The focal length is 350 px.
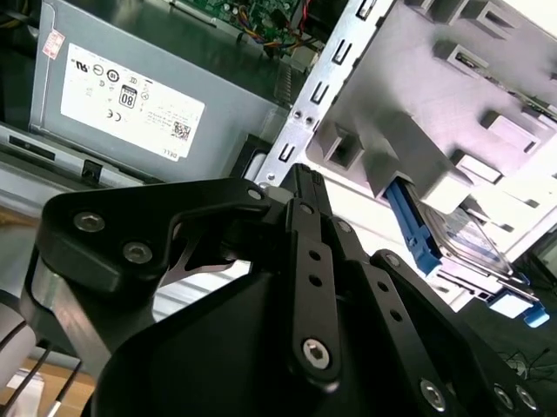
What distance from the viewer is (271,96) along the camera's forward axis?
0.669ft

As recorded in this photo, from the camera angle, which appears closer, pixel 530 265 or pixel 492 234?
pixel 492 234

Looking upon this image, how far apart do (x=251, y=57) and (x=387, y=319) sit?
10.43 inches

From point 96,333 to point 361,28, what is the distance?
0.162 meters

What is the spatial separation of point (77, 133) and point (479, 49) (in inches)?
13.27

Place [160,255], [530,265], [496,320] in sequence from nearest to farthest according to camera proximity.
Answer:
[160,255], [530,265], [496,320]

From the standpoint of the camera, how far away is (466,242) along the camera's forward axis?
0.951 feet

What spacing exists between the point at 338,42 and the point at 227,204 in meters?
0.108

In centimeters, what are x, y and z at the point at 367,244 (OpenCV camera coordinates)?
(11.6, 4.9, 44.5)

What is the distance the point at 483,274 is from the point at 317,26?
0.217 meters

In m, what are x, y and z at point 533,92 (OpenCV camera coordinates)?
(0.248, -0.111, 0.330)

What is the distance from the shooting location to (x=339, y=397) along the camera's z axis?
64 millimetres

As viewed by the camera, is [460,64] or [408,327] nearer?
[408,327]

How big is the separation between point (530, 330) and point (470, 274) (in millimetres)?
1961

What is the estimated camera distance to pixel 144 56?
18.4cm

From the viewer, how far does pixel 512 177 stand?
37.6 centimetres

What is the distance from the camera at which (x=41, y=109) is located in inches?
7.92

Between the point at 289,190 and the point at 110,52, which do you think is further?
the point at 110,52

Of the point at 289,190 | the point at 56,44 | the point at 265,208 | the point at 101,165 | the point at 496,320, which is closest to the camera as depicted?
the point at 265,208

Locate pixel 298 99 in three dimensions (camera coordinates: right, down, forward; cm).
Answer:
(1.1, -5.6, 17.8)

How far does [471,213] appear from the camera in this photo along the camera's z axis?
361 mm

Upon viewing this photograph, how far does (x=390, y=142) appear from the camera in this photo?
35.0 cm

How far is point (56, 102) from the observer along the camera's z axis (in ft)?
0.651
